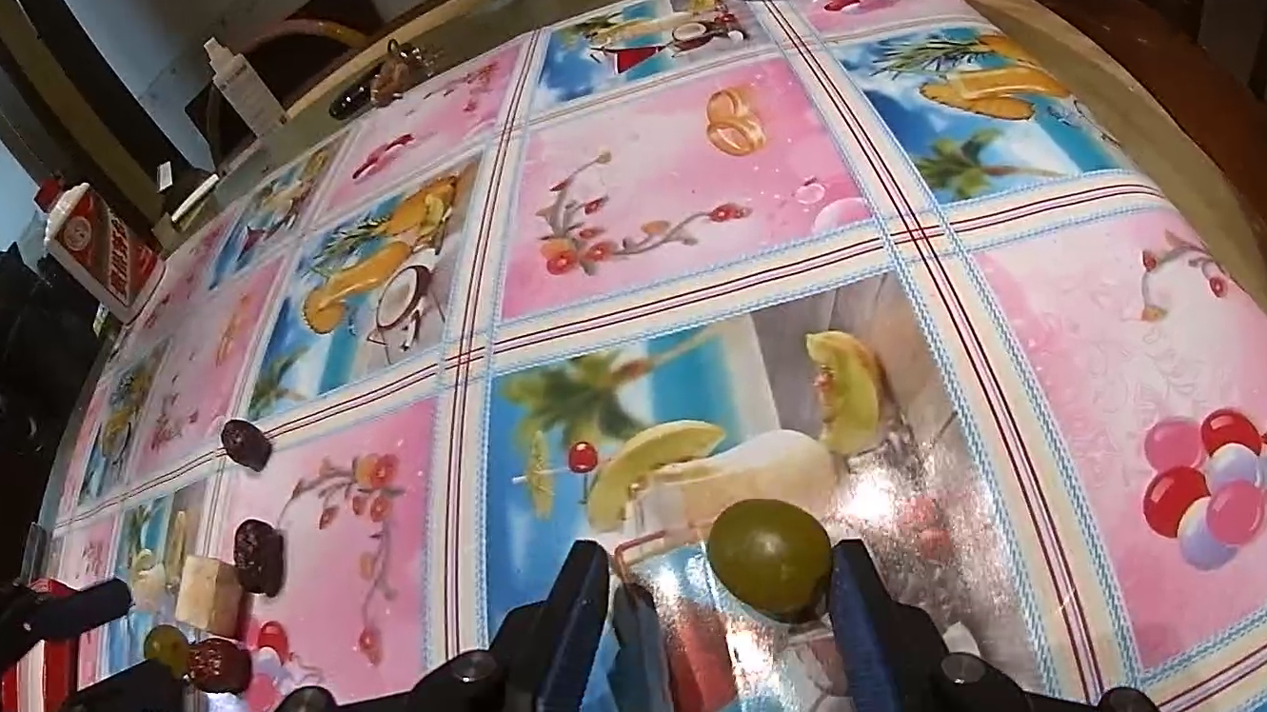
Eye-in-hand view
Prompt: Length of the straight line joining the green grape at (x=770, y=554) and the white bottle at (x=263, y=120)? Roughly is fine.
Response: around 0.72 meters

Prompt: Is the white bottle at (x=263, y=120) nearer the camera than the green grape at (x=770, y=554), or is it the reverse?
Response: the green grape

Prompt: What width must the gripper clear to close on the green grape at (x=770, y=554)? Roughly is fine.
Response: around 0.03 meters

